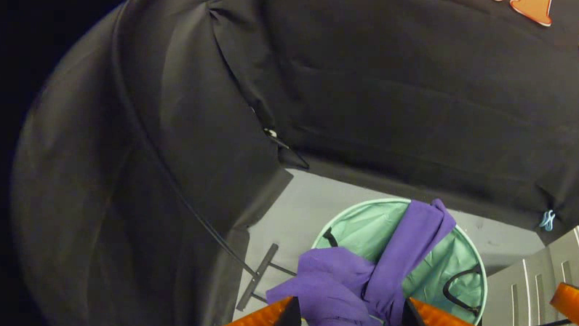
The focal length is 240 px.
**How much distance lies between the surface at (x=202, y=164) and the surface at (x=535, y=236), point to point?**
approximately 1687 millimetres

**Which is closer to the camera if you compare the surface at (x=199, y=318) and the surface at (x=250, y=176)?**
the surface at (x=199, y=318)

**How much is the distance from the surface at (x=300, y=98) to the surface at (x=199, y=318)?**
approximately 995 millimetres

**Could you estimate how far the surface at (x=300, y=98) is from the camera?**
approximately 868 millimetres

**Depth estimate for the surface at (x=342, y=116), please.**
approximately 858 millimetres

**Estimate depth: the surface at (x=202, y=164).**
approximately 756 millimetres

**Tell me how far into the scene the surface at (x=192, y=250) sits, measured from the camera.**
approximately 708 millimetres

**Estimate depth: the surface at (x=535, y=236).**
approximately 673 millimetres

